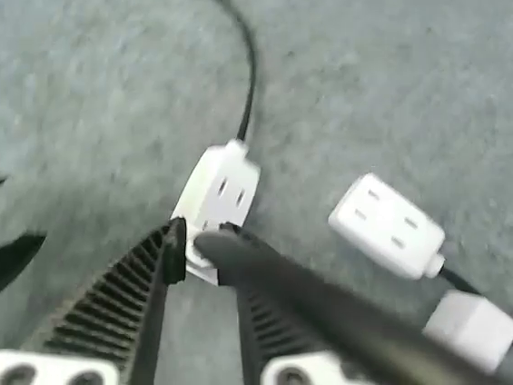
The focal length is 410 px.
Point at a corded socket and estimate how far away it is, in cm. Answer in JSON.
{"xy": [221, 192], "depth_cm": 19.4}
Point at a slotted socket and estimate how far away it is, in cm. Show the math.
Location: (381, 226)
Endpoints: (344, 195), (440, 267)
Size in the image = √((440 − 344)² + (267 − 195)²) = 120 px
Actual size ≈ 5.7 cm
Depth = focal length × actual size / size in the image = 410 × 5.7 / 120 = 19.5 cm
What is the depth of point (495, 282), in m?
0.213
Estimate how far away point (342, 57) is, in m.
0.246
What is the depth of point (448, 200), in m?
0.225
